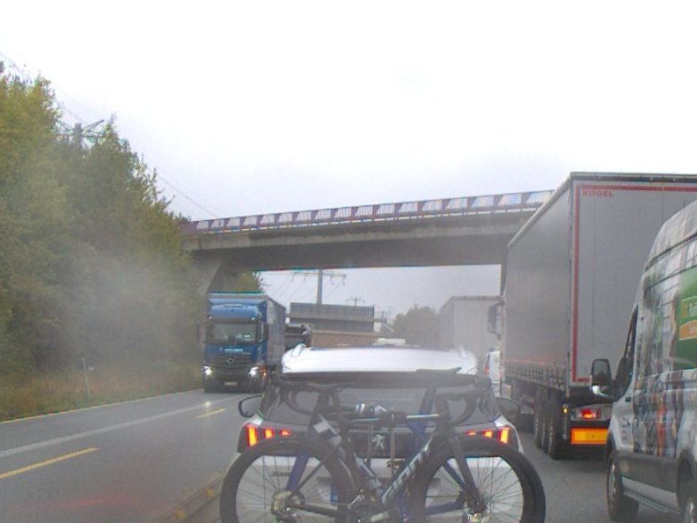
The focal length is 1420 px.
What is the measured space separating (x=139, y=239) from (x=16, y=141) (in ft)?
60.7

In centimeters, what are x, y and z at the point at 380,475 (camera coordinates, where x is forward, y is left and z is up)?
(727, -17, -105)

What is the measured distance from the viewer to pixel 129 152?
67.1 meters

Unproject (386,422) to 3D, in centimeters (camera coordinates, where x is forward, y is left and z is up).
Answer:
(710, -19, -77)

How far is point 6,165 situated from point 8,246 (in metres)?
9.93

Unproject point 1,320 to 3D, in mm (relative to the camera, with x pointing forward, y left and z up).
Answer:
(40570, 9681, -1611)

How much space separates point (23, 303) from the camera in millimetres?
45342

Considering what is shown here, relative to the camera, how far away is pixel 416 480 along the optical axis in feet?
23.2

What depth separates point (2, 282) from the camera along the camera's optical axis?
42.1m

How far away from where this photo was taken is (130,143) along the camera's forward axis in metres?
66.9

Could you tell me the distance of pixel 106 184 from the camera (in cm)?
6664

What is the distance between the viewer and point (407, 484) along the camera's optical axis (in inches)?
277

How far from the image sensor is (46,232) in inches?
2164

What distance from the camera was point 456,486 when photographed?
24.9 ft
